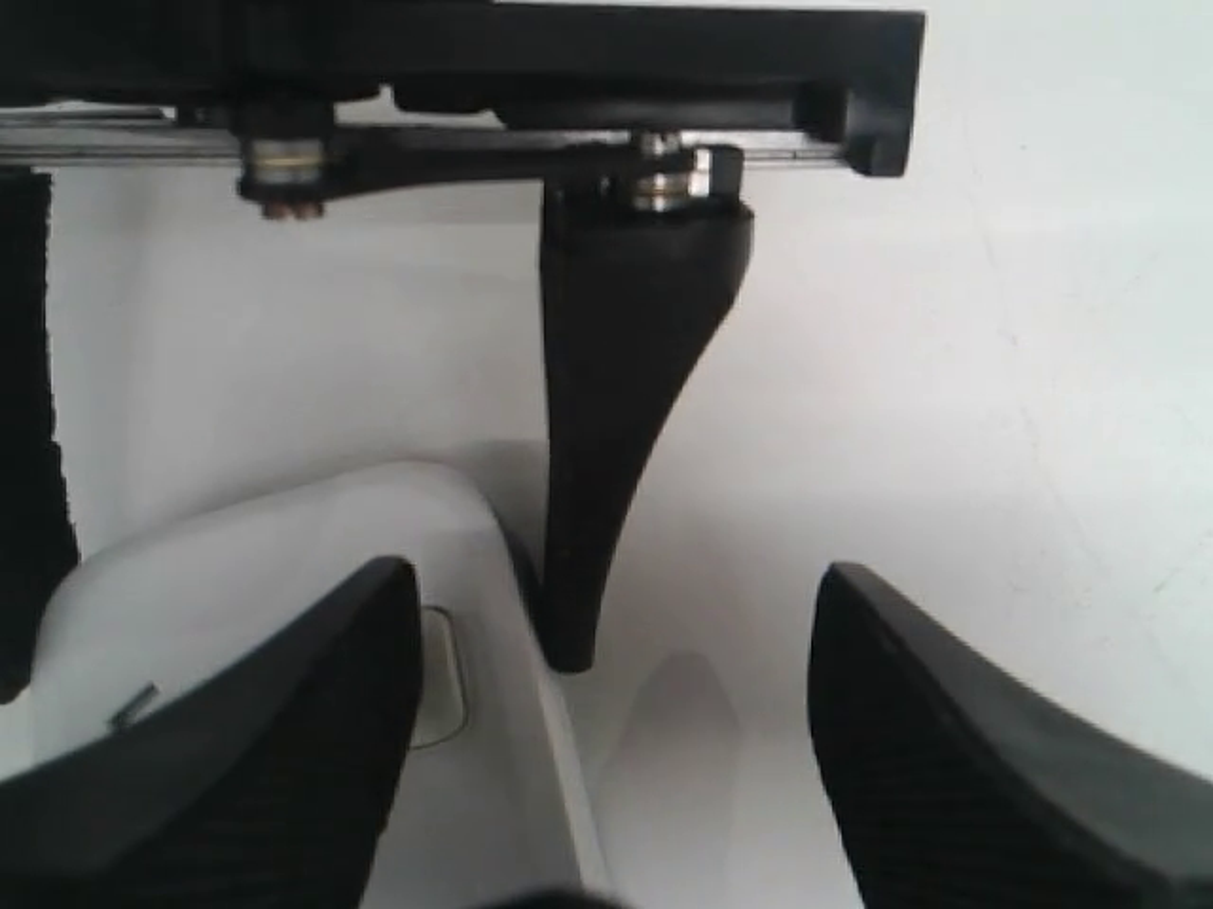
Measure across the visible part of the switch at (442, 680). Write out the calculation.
True size ≈ 1.7 cm
Endpoints: (437, 743), (448, 613)
Size in the image = √((448 − 437)² + (743 − 613)²) = 130 px
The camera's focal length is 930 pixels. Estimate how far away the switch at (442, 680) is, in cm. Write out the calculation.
Depth = focal length × true size ÷ size in the image = 930 × 1.7 ÷ 130 = 12.2 cm
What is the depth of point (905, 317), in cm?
16.4
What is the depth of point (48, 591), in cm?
13.6
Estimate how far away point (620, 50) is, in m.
0.084
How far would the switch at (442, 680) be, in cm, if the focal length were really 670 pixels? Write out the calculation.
Depth = focal length × true size ÷ size in the image = 670 × 1.7 ÷ 130 = 8.8 cm
